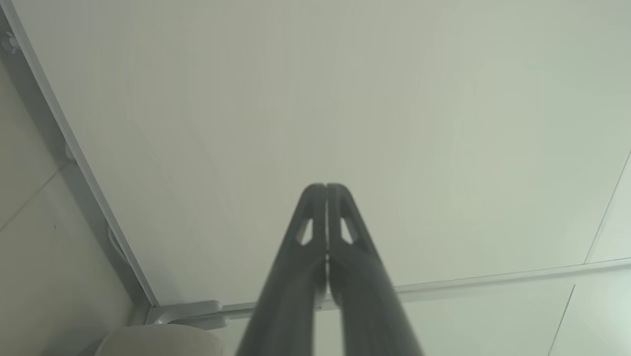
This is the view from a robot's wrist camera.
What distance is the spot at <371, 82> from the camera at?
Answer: Approx. 63.7cm.
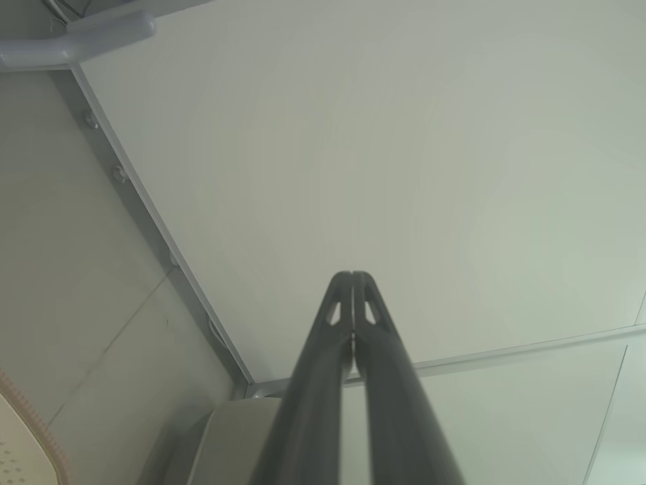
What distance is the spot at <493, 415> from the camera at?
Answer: Approx. 101.9cm.
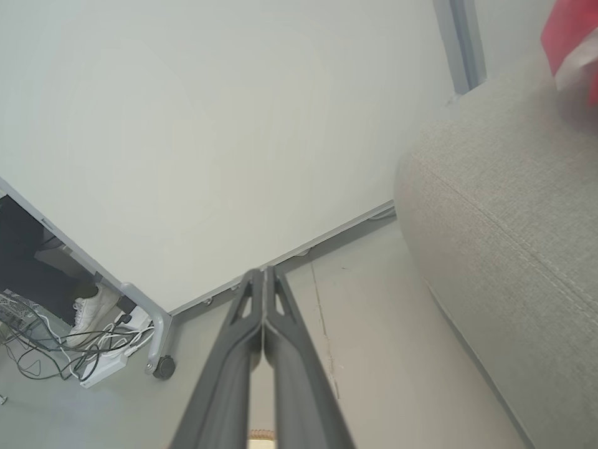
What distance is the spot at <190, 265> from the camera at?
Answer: Approx. 78.7cm.
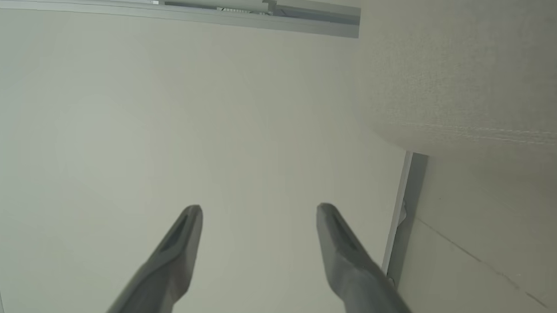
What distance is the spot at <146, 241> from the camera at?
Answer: Approx. 71.7cm.
